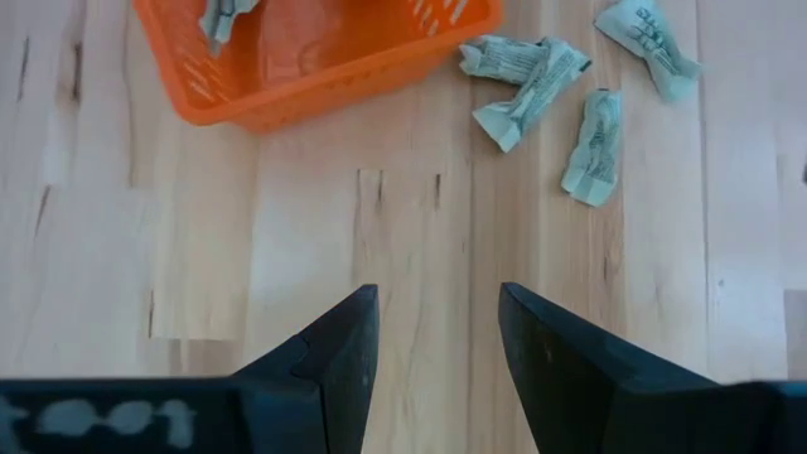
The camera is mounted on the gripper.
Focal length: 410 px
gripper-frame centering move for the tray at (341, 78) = 3 centimeters to the left, 6 centimeters up
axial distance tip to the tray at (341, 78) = 5 centimeters
